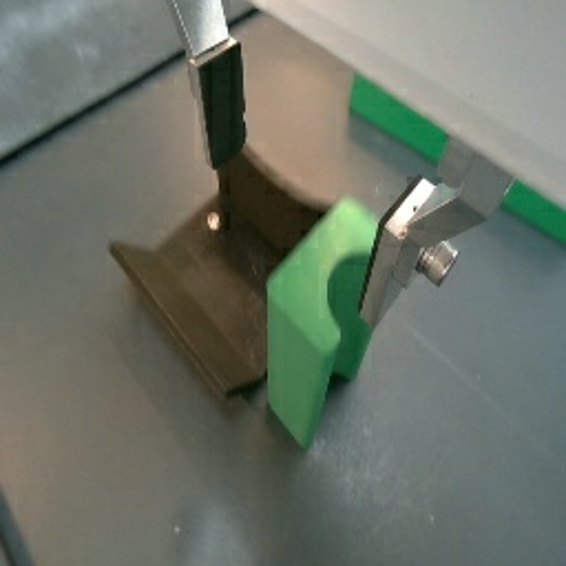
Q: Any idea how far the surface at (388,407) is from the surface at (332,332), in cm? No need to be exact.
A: 11 centimetres
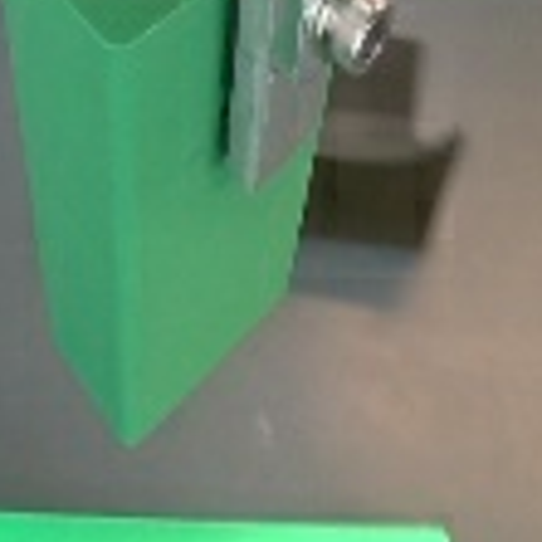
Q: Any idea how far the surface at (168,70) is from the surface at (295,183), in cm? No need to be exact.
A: 6 centimetres
